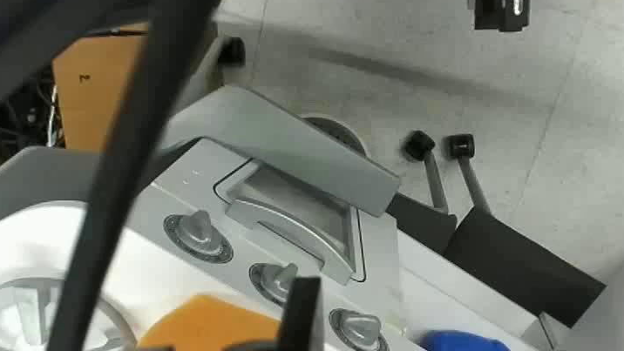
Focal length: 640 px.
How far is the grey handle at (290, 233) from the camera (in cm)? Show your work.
Actual span ~ 12.2 cm
Opposite edges: (235, 200), (352, 271)
Span in the image = sqrt((352 - 235)**2 + (271 - 200)**2) = 137 px
Depth = focal length * actual span / span in the image = 640 * 12.2 / 137 = 57.0 cm
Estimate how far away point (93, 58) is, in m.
0.92
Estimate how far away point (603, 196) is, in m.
1.39
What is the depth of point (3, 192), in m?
0.51
